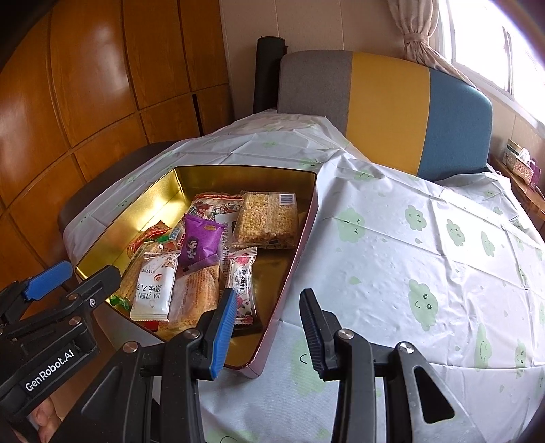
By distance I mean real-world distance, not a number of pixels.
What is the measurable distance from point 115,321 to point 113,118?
917mm

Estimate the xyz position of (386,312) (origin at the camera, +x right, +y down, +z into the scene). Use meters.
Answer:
(0.126, 0.079, 0.186)

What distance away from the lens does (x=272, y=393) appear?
14.4cm

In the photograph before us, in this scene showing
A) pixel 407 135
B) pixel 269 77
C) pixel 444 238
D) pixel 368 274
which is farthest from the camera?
pixel 269 77

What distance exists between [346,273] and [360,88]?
0.91 meters

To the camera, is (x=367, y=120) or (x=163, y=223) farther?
(x=367, y=120)

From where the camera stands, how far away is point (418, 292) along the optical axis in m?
0.20

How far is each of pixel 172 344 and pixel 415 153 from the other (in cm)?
103.9

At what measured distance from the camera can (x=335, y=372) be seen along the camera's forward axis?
2.48 inches

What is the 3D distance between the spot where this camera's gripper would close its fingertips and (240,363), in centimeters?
8.7

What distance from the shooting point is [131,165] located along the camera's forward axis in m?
0.61

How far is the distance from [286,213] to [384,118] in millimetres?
831

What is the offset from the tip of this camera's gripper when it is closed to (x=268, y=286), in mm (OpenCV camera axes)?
(0, 15, 94)

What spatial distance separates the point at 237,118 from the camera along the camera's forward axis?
4.523 feet

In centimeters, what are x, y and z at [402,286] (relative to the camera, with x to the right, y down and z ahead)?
(16.0, 5.7, 20.7)

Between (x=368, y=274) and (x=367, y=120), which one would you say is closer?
(x=368, y=274)

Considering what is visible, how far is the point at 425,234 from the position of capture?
0.26 m

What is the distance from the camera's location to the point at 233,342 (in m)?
0.18

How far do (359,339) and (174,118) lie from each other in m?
1.25

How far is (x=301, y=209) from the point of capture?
0.31 m

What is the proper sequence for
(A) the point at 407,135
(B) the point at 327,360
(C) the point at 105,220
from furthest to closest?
(A) the point at 407,135 > (C) the point at 105,220 > (B) the point at 327,360

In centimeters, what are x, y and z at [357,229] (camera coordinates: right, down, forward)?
(12.6, -1.2, 27.4)

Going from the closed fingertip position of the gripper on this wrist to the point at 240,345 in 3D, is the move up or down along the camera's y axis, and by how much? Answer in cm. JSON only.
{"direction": "down", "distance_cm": 6.4}

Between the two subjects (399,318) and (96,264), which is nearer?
(399,318)

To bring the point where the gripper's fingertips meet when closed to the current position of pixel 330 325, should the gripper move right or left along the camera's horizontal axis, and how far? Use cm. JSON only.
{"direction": "right", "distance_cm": 2.7}

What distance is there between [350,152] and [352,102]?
28.3cm

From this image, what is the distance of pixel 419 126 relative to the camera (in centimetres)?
63.5
